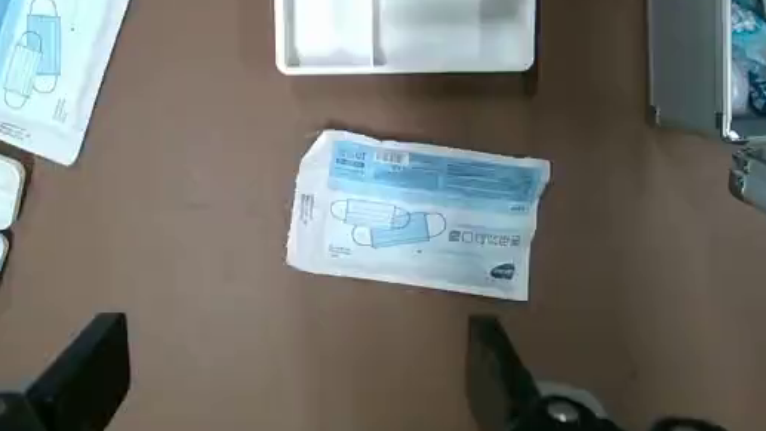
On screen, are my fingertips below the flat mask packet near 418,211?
Yes.

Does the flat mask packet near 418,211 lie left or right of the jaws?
Measured against the claw, the flat mask packet near 418,211 lies right.

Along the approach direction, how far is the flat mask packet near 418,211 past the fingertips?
The forward distance from the fingertips along the tool axis to the flat mask packet near 418,211 is 40.0 cm.

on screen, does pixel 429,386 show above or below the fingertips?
Pixel 429,386 appears below the fingertips in the 2D image.

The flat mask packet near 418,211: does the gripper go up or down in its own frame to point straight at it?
In the end effector's frame, the vertical direction toward the flat mask packet near 418,211 is down.

